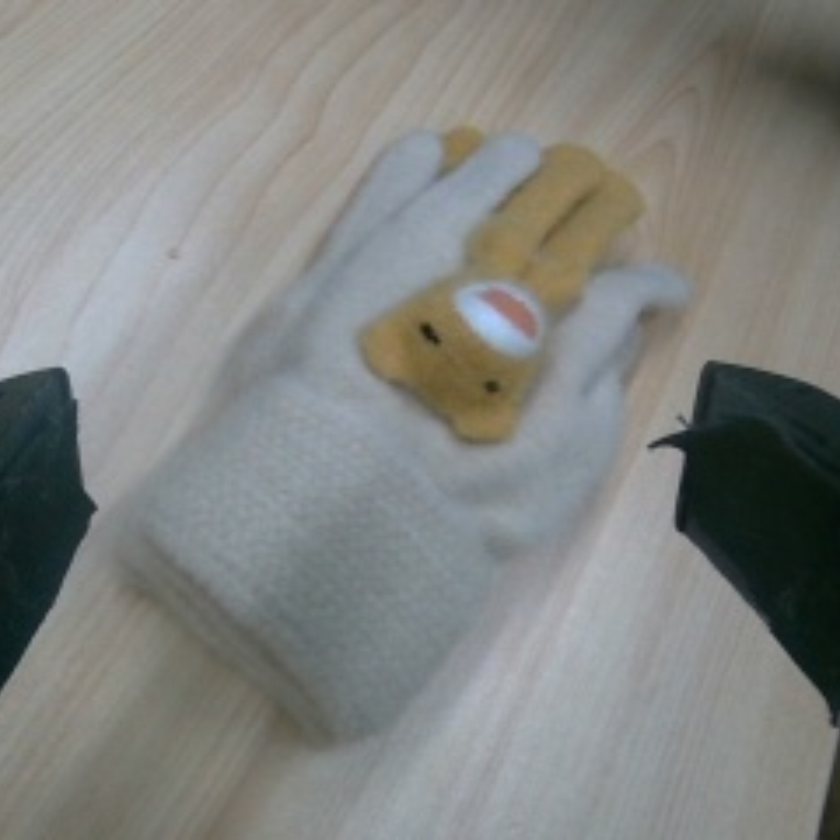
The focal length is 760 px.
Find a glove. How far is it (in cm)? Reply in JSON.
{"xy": [320, 526], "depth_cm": 16.7}
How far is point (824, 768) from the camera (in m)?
0.201
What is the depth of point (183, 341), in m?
0.217
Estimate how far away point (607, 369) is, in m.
0.204
